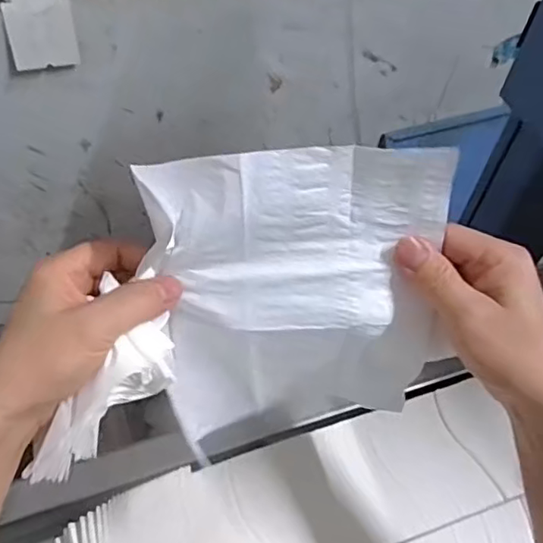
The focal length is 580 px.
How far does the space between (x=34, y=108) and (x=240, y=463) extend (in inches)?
31.02

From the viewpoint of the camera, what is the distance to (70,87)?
1.005 meters

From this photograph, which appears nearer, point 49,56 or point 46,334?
point 46,334

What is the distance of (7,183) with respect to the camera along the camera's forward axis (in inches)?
44.36

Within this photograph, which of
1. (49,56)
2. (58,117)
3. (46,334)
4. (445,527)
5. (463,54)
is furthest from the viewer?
(463,54)

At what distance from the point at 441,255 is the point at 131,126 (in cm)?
90.6

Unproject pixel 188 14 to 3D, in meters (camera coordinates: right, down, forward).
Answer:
(-0.140, -0.433, 0.975)

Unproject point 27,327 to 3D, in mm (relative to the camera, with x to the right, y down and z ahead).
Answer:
(-131, 30, 311)

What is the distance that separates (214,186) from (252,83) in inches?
34.23

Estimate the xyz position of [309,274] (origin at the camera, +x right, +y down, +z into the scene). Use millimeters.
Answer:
(23, 2, 353)

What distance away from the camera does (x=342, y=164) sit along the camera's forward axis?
1.065ft

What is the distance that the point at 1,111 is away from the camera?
1.003m

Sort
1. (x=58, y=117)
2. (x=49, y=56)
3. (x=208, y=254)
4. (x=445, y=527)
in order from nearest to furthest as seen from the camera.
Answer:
(x=208, y=254)
(x=445, y=527)
(x=49, y=56)
(x=58, y=117)

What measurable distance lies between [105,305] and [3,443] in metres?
0.088

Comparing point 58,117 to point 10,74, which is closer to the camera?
point 10,74

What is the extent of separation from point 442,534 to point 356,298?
258 millimetres

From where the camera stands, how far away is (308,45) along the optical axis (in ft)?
3.616

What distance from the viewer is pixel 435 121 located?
1.373 meters

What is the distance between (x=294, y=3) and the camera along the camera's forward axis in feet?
3.399

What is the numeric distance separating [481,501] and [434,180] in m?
0.318

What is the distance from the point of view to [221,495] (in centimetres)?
50.4

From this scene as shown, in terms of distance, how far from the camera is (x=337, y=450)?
527 millimetres

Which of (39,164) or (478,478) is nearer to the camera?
(478,478)
